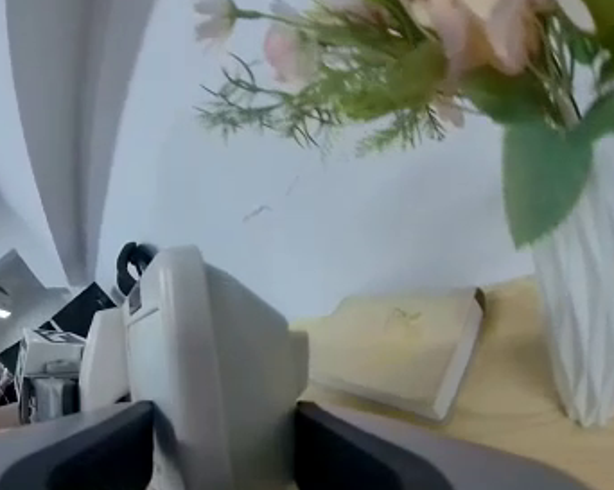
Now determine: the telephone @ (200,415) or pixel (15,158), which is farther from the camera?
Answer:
Pixel (15,158).
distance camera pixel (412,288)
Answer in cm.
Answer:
~41.0 cm.
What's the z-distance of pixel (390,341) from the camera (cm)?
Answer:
~32.1 cm.
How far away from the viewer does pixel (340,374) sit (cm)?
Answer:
~32.4 cm.
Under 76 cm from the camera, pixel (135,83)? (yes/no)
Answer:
Yes.
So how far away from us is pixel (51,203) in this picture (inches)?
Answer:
~27.1 in.
